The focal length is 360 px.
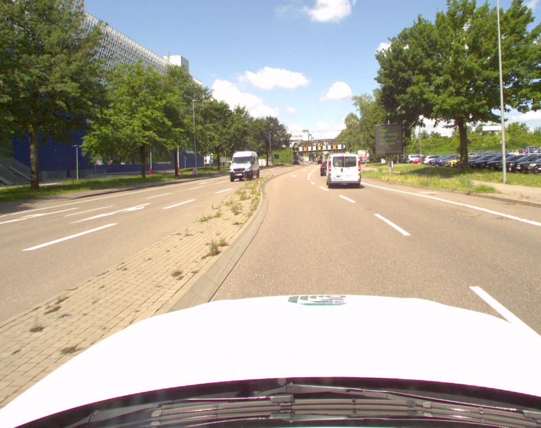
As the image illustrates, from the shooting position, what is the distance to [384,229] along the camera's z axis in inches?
307

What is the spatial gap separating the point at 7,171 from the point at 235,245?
43.9m

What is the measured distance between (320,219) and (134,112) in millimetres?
37400

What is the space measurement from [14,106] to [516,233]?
29859mm

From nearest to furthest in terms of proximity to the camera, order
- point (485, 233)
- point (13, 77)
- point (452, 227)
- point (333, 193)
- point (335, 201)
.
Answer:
point (485, 233), point (452, 227), point (335, 201), point (333, 193), point (13, 77)

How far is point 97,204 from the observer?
731 inches

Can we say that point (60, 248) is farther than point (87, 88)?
No

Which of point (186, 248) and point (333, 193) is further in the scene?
point (333, 193)

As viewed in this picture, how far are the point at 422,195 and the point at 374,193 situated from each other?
2197 millimetres

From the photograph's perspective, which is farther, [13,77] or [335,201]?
[13,77]

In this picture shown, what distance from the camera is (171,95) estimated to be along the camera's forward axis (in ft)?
138

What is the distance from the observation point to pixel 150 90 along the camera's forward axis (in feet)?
147

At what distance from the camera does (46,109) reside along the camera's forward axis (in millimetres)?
30643

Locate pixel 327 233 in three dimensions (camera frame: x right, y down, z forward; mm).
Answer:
(1230, 387, 7569)

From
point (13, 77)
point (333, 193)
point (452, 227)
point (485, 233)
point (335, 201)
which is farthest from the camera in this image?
point (13, 77)

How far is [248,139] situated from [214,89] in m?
20.5

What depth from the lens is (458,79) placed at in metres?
23.0

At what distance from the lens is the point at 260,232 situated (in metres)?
7.96

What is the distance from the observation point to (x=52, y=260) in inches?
274

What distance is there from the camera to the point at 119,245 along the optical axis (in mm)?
7780

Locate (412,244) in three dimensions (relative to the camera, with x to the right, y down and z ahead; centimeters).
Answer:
(258, 54, 633)

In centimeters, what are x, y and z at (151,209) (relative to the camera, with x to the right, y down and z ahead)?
(-435, -24, 1410)

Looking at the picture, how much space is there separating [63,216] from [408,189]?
628 inches
